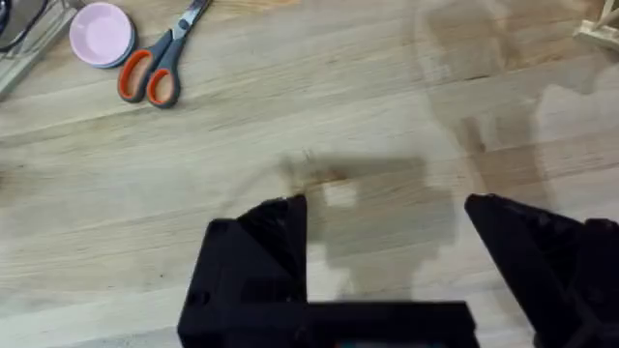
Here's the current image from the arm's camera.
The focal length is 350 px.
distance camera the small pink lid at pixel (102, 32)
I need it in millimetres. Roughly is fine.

445

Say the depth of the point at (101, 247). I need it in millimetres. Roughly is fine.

442

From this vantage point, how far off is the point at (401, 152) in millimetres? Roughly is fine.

423

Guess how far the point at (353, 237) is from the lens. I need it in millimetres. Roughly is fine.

422

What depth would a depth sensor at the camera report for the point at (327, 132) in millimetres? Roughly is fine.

431

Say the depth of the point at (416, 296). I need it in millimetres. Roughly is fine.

414

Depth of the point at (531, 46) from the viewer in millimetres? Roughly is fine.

419

